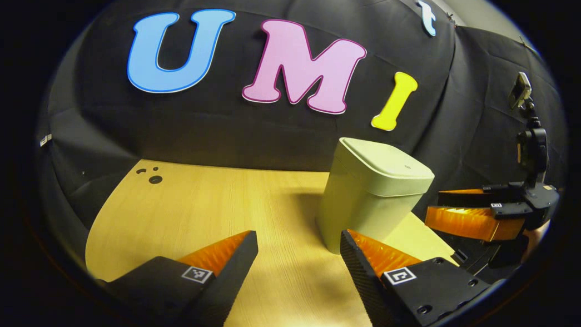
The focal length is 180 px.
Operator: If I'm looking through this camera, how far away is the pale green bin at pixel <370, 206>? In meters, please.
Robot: 0.320m
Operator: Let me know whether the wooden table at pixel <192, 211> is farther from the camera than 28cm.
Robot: yes
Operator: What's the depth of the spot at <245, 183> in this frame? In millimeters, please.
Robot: 624mm
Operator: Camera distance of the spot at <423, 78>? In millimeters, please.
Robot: 555mm
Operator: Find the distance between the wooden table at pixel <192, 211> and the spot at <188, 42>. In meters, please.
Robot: 0.548m
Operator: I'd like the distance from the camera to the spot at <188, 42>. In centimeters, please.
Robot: 32.6cm
